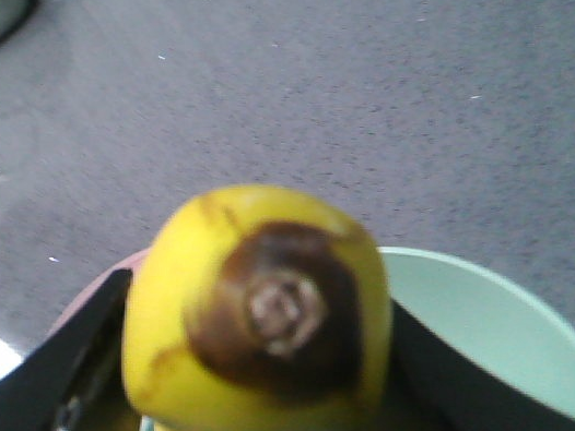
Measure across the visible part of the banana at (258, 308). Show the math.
Actual size: about 4.0 cm
Opposite edges: (126, 308), (390, 308)
Size in the image = 390 - 126 = 264 px
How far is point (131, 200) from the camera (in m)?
0.544
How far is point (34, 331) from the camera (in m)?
0.482
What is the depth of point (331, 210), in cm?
8.5
